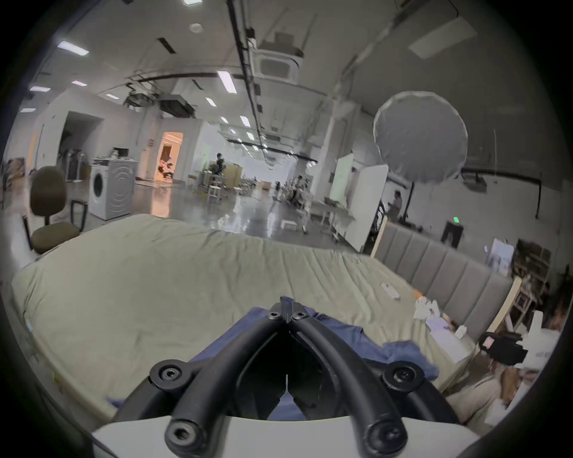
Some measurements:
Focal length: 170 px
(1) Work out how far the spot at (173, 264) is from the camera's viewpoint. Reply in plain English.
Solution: In camera coordinates, the spot at (173, 264) has a depth of 57.9 cm.
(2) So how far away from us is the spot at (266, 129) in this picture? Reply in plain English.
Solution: The camera depth at the spot at (266, 129) is 750.3 cm.
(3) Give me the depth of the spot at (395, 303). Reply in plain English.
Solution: The camera sees the spot at (395, 303) at a depth of 68.6 cm.
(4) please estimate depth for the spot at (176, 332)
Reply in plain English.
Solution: Seen from the camera, the spot at (176, 332) lies at a depth of 31.2 cm.
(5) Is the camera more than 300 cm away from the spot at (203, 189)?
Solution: yes
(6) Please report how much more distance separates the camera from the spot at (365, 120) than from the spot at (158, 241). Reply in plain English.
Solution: The distance from the camera to the spot at (365, 120) exceeds that to the spot at (158, 241) by 534.7 cm.
